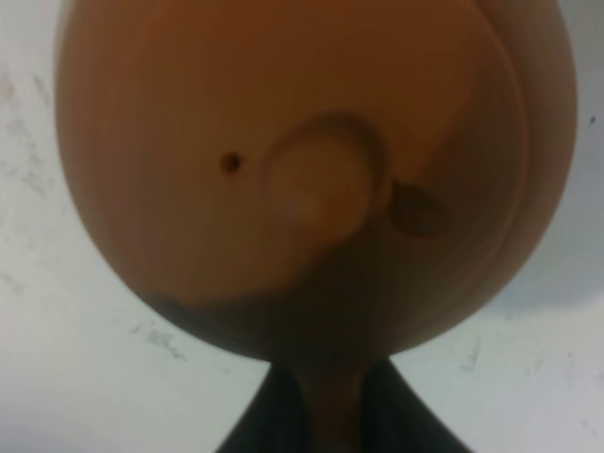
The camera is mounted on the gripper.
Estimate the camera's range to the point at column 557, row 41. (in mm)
134 mm from the camera.
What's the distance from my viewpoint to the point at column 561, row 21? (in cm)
That's 13.3 cm.
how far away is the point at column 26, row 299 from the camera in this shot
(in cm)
Estimated at 16.4 cm.
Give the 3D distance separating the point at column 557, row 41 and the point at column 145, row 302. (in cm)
About 12.2 cm.
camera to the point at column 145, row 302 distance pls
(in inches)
6.2 in.
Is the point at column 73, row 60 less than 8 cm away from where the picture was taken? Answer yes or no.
no
